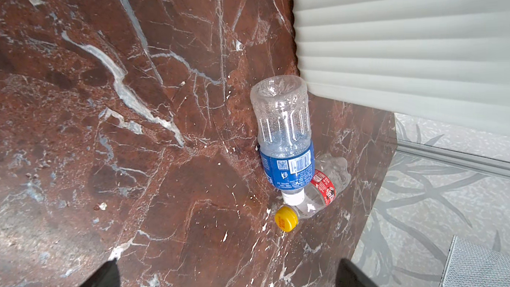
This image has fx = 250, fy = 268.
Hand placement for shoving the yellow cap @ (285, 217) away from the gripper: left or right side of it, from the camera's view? Left
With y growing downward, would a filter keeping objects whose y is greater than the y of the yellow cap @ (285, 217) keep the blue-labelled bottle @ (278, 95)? No
